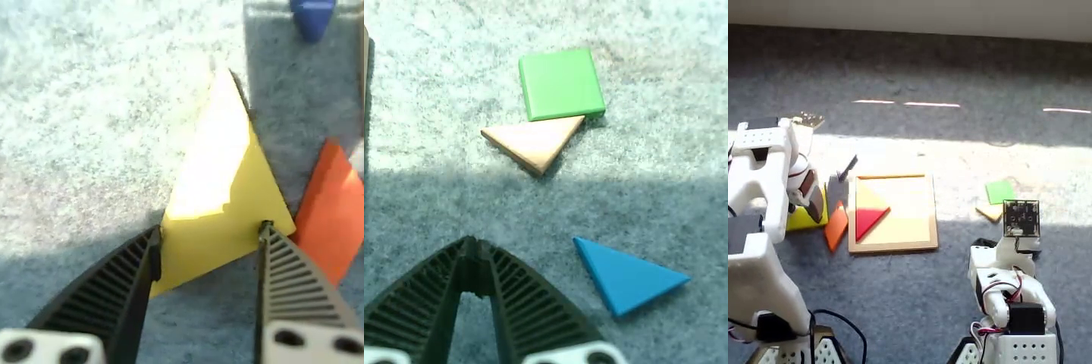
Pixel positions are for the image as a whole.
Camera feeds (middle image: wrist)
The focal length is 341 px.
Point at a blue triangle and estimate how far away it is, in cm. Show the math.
Position in the image: (625, 276)
Endpoints: (612, 313), (632, 255)
Apparent span = sqrt((632 - 612)**2 + (313 - 255)**2) = 61 px
True span ~ 2.4 cm
Distance = focal length * true span / apparent span = 341 * 2.4 / 61 = 13.4 cm
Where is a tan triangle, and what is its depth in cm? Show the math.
Position in the image: (538, 143)
Endpoints: (532, 122), (538, 175)
Apparent span = sqrt((538 - 532)**2 + (175 - 122)**2) = 53 px
True span ~ 2.5 cm
Distance = focal length * true span / apparent span = 341 * 2.5 / 53 = 16.1 cm
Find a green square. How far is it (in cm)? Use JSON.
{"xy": [561, 84], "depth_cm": 16.2}
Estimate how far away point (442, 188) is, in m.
0.159
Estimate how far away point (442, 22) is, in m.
0.187
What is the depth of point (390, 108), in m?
0.172
